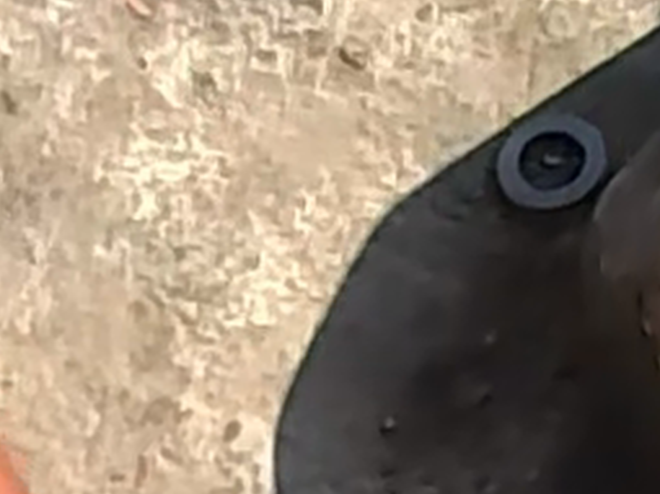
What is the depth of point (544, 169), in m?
0.621
